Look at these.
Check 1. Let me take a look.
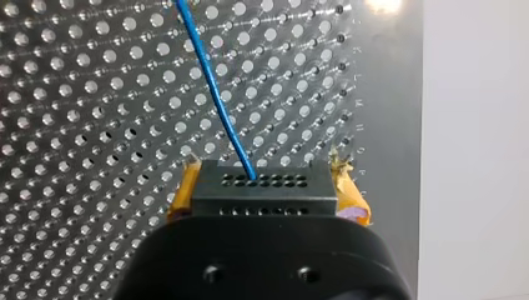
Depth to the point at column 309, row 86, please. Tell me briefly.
Maybe 0.322 meters.

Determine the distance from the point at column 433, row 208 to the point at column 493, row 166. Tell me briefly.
Around 0.071 meters.

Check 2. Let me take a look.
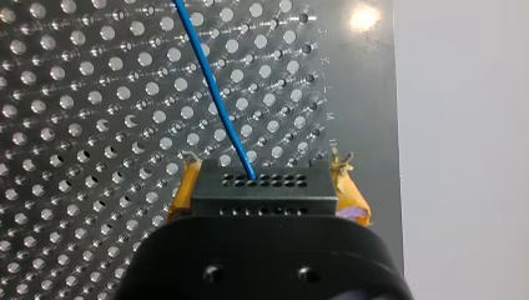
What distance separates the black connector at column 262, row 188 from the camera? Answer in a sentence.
Its depth is about 0.112 meters.

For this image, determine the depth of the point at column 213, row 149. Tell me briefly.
0.312 meters from the camera.

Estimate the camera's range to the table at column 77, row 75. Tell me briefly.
Depth: 0.288 meters.

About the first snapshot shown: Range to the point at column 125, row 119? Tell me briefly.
0.328 meters, roughly.

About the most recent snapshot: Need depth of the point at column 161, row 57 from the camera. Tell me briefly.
0.288 meters.

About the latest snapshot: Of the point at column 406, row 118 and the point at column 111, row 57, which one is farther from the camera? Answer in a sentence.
The farther one is the point at column 406, row 118.

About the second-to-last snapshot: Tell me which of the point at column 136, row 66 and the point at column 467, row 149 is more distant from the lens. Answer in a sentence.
The point at column 467, row 149 lies farther out.

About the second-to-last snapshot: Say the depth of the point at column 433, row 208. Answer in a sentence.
It's about 0.386 meters away.

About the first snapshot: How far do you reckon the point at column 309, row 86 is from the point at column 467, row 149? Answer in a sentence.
The distance is about 0.173 meters.

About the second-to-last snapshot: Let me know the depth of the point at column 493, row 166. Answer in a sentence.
That's 0.375 meters.

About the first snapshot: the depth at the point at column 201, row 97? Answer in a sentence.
I'd say 0.323 meters.

